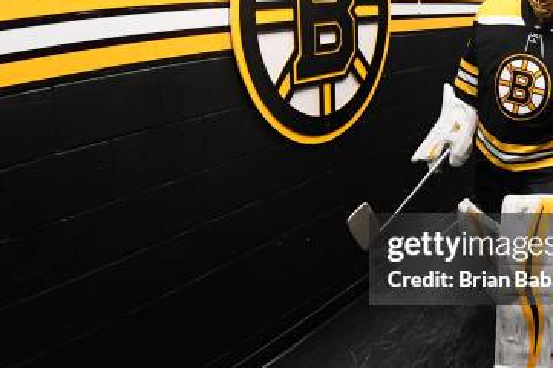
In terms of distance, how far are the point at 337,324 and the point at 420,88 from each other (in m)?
1.52

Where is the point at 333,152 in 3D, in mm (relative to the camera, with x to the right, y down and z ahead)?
(248, -138, 3012)

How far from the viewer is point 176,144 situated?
2171 millimetres

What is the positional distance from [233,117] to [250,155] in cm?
18

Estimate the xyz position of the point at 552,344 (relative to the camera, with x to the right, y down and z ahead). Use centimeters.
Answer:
(89, 52, 225)

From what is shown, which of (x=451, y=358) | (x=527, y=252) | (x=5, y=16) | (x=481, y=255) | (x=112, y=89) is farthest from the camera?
(x=481, y=255)

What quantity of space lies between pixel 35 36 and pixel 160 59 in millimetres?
435

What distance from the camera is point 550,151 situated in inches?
91.0

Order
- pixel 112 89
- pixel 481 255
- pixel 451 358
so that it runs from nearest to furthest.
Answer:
pixel 112 89
pixel 451 358
pixel 481 255

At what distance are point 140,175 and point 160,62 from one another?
0.34 m

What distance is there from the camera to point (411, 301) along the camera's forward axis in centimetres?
326

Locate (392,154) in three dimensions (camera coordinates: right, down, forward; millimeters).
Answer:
(606, -156, 3581)

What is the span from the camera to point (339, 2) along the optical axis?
2.87 metres

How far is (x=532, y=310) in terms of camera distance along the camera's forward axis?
2256mm

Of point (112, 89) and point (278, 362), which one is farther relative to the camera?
point (278, 362)

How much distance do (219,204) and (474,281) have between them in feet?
5.50

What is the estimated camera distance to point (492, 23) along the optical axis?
237 centimetres

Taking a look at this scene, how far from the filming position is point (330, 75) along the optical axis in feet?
9.42

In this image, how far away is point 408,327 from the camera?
2.98 meters

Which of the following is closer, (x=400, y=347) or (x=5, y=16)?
(x=5, y=16)

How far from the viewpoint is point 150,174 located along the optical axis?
2.09 meters

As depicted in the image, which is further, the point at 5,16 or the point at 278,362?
the point at 278,362

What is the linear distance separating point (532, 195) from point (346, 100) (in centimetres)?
101
